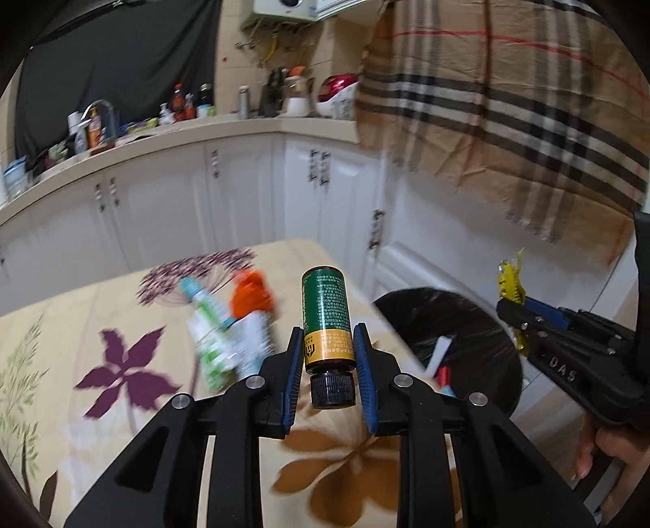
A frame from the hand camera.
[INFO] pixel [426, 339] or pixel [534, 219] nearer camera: Pixel [534, 219].
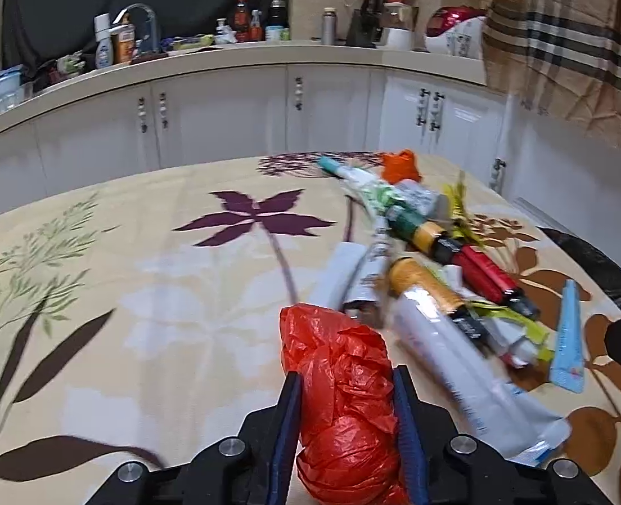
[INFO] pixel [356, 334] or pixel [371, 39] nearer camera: Pixel [356, 334].
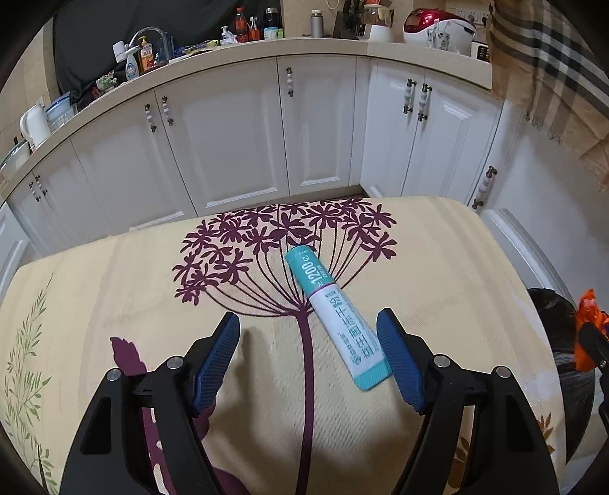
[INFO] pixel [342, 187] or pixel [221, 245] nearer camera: Pixel [221, 245].
